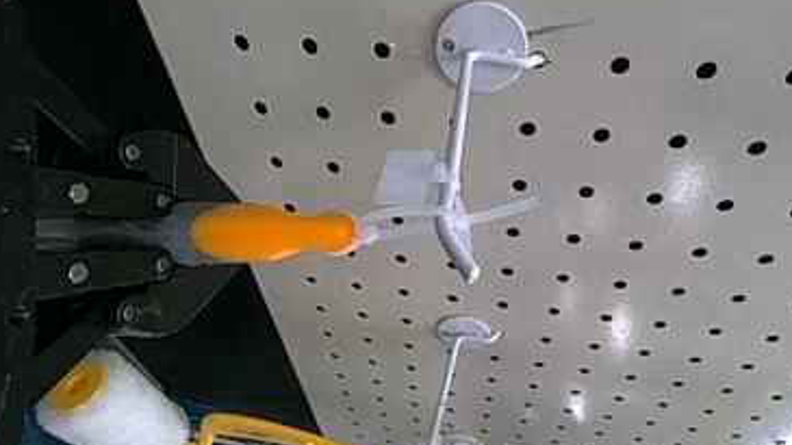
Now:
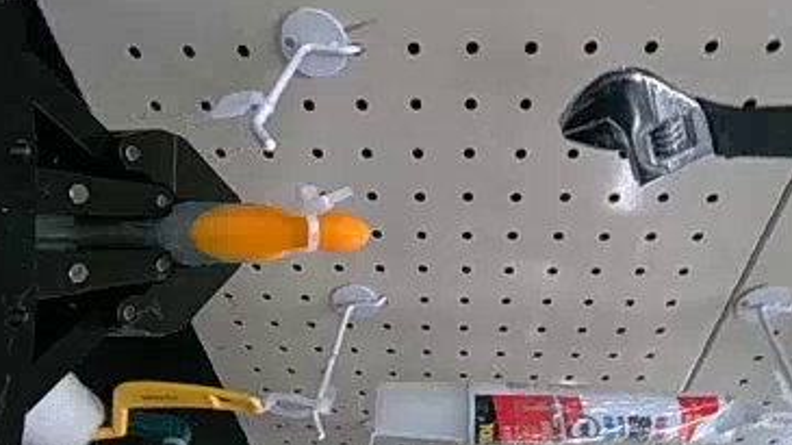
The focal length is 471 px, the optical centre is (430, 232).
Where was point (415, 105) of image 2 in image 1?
[600, 136]
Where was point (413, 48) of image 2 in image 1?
[619, 65]
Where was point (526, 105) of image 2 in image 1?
[757, 149]
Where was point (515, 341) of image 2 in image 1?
[641, 390]
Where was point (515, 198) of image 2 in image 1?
[698, 253]
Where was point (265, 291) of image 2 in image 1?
[362, 310]
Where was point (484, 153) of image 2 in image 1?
[676, 200]
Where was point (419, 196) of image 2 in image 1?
[573, 238]
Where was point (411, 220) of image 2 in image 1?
[558, 262]
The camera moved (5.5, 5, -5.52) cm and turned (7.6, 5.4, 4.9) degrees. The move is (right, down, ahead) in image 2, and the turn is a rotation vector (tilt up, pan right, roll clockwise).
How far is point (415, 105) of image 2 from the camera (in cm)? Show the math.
In image 1: (600, 136)
Lens distortion: small
Without the rotation = (600, 136) rotated by (-7.6, -5.4, -4.9) degrees = (543, 190)
Shift in x = 543 - 415 = 128 px
Pixels from centre = 543 - 430 = 113 px
Depth = (focal length * move right - pixels from centre * move ahead) / shift = (471 * 5.5 - 113 * (-5.52)) / 128 = (2590.5 - (-623.76)) / 128 = 3214.26 / 128 = 25.1 cm
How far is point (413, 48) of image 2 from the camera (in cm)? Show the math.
In image 1: (619, 65)
Lens distortion: small
Without the rotation = (619, 65) rotated by (-7.6, -5.4, -4.9) degrees = (552, 124)
Shift in x = 552 - 413 = 139 px
Pixels from centre = 552 - 430 = 122 px
Depth = (focal length * move right - pixels from centre * move ahead) / shift = (471 * 5.5 - 122 * (-5.52)) / 139 = (2590.5 - (-673.44)) / 139 = 3263.94 / 139 = 23.5 cm
